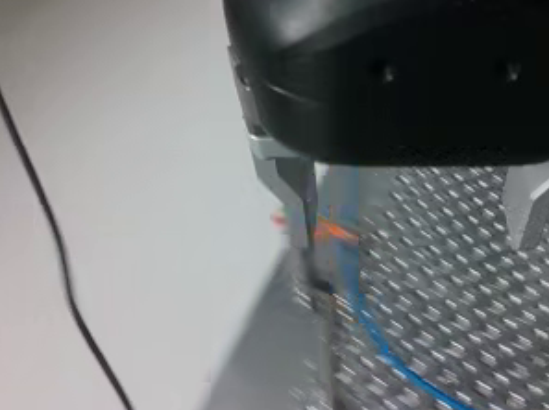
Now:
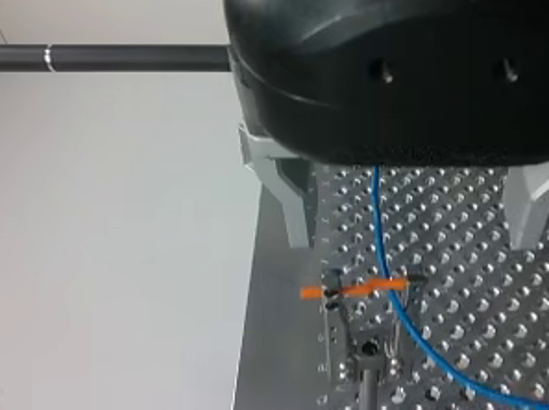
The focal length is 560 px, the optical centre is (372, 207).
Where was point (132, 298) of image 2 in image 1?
[208, 200]
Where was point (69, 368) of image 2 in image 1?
[142, 238]
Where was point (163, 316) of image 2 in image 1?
[226, 223]
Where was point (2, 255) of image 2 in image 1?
[128, 136]
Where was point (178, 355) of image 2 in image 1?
[224, 257]
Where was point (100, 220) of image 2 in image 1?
[209, 131]
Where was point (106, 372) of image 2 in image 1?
[167, 250]
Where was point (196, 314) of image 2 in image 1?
[251, 230]
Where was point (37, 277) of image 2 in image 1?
[146, 162]
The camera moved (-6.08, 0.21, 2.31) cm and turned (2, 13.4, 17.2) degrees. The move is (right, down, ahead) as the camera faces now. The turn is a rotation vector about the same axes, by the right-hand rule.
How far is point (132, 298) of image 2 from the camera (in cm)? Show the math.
In image 1: (208, 200)
Lens distortion: small
Without the rotation = (208, 200) rotated by (-2, -13.4, -17.2) degrees = (63, 295)
Parallax in x = 63 - 132 = -69 px
Pixels from centre = 63 - 372 = -309 px
Depth = (focal length * move right - pixels from centre * move ahead) / parallax = (560 * (-6.08) - (-309) * 2.31) / (-69) = (-3404.8 - (-713.79)) / (-69) = -2691.01 / (-69) = 39.0 cm
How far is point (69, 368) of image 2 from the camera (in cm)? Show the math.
In image 1: (142, 238)
Lens distortion: small
Without the rotation = (142, 238) rotated by (-2, -13.4, -17.2) degrees = (-4, 360)
Parallax in x = -4 - 69 = -73 px
Pixels from centre = -4 - 372 = -376 px
Depth = (focal length * move right - pixels from centre * move ahead) / parallax = (560 * (-6.08) - (-376) * 2.31) / (-73) = (-3404.8 - (-868.56)) / (-73) = -2536.24 / (-73) = 34.7 cm
